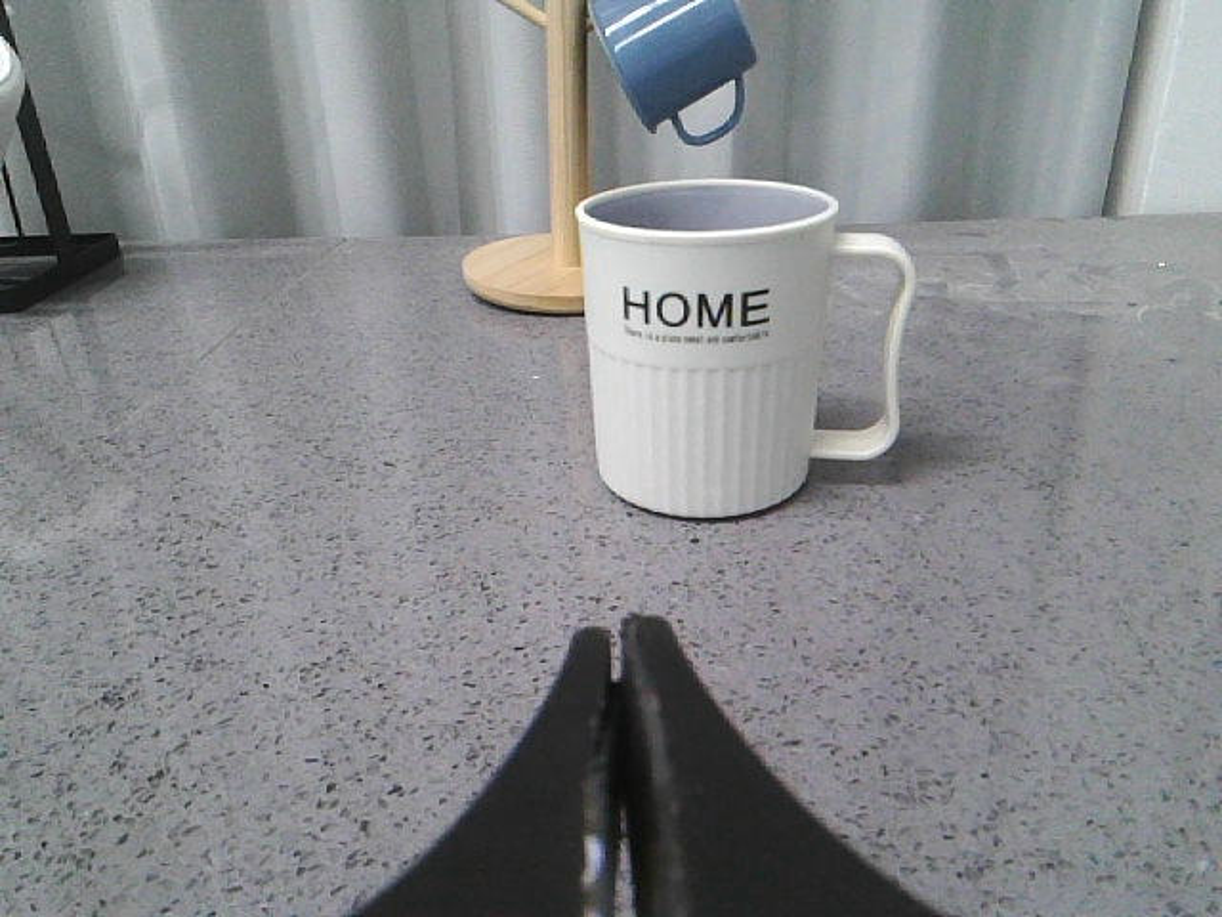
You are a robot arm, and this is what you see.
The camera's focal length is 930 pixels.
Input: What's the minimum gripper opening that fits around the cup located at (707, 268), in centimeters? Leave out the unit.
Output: 10.0
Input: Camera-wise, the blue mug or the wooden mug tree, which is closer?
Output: blue mug
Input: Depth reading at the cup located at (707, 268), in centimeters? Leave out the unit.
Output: 26.4
